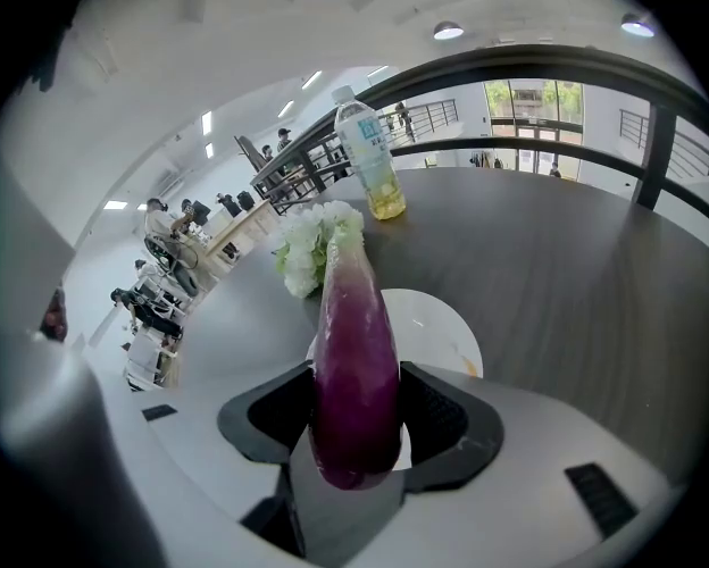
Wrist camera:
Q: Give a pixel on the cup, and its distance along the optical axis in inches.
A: Can't see any cup
Q: From this vantage point, how far off is the surface at x=331, y=370?
A: 2.7 inches
Q: Does the photo show a plate?
A: Yes
Q: Checking: how far is the eggplant from my camera right now?
A: 2.6 inches
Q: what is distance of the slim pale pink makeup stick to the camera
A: Not in frame
